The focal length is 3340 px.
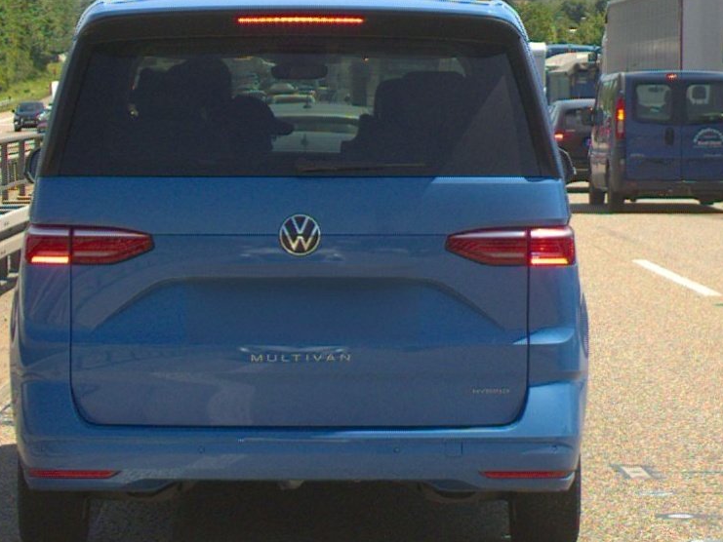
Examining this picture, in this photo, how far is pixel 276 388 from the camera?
10.4 metres

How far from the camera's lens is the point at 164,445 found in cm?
1043

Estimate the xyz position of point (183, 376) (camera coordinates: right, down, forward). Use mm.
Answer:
(-553, 326, 10396)

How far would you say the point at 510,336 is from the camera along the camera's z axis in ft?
34.3

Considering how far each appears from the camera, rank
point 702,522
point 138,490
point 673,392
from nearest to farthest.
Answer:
point 138,490 < point 702,522 < point 673,392

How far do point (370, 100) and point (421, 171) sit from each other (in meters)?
0.28

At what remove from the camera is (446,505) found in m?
11.2

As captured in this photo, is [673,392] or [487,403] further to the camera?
[673,392]

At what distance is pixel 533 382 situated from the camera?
10.4m

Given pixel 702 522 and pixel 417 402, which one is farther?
pixel 702 522

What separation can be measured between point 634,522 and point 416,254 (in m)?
2.30

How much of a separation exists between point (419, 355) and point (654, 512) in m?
2.52

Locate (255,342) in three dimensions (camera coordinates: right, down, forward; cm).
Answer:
(-33, 22, 1037)

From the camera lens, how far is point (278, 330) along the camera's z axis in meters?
10.5

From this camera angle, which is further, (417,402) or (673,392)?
(673,392)

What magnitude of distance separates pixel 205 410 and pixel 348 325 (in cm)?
52

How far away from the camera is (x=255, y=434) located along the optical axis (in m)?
10.4

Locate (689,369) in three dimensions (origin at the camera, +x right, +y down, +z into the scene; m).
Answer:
(1.91, 0.58, 19.56)

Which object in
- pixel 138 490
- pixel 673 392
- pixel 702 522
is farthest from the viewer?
pixel 673 392

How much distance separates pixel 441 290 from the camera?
1042 centimetres

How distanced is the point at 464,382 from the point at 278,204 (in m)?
0.80

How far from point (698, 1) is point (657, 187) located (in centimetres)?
2467

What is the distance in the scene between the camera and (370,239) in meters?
10.4
